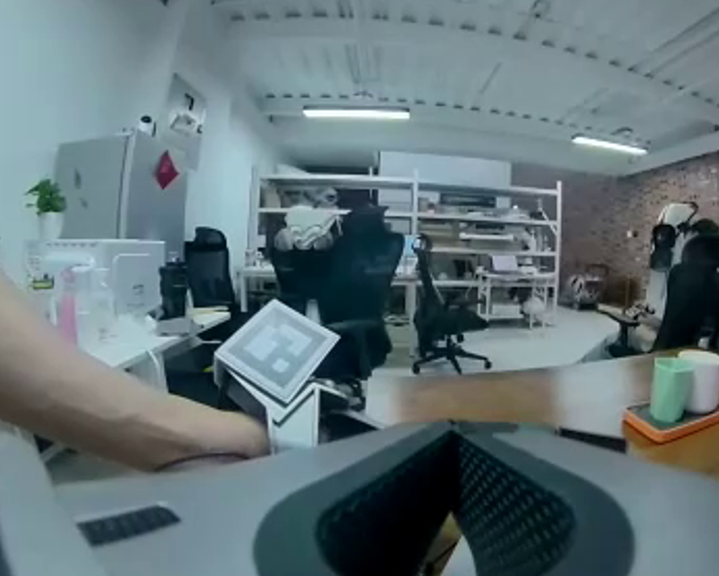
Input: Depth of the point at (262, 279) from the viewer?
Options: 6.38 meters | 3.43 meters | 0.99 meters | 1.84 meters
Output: 3.43 meters
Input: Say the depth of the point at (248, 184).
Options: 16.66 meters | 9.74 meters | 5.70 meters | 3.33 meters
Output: 3.33 meters
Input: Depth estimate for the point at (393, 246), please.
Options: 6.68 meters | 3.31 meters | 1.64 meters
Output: 1.64 meters
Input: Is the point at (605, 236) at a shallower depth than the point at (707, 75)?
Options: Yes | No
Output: No
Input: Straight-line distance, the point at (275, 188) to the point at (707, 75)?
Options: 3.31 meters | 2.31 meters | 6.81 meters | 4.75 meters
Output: 4.75 meters
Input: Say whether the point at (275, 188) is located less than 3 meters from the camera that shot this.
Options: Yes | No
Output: No
